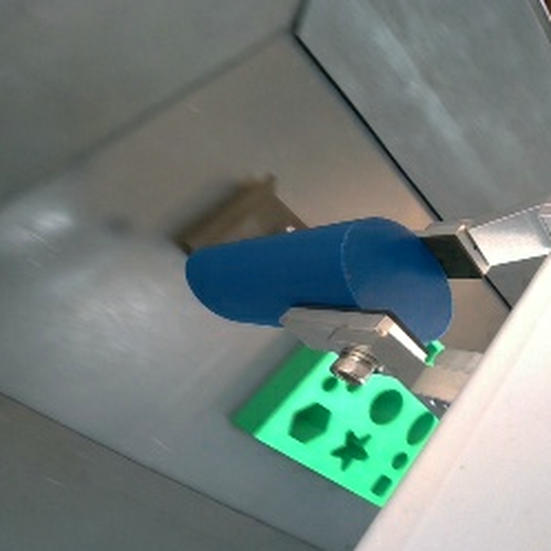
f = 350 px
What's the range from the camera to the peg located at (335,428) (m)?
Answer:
Approx. 0.460m
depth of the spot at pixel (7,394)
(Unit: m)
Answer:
Approx. 0.349m
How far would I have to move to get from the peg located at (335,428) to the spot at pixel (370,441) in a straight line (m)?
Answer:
Approx. 0.058m
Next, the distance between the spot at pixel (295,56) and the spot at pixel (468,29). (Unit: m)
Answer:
Approx. 0.173m
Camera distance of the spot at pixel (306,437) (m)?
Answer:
Approx. 0.455m
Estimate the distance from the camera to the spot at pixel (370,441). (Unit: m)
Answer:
Approx. 0.487m
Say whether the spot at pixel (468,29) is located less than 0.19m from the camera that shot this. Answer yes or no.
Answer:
No
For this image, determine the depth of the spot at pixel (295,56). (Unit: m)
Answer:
Approx. 0.467m
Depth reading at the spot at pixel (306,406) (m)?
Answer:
Approx. 0.481m
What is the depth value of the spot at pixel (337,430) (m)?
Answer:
Approx. 0.461m
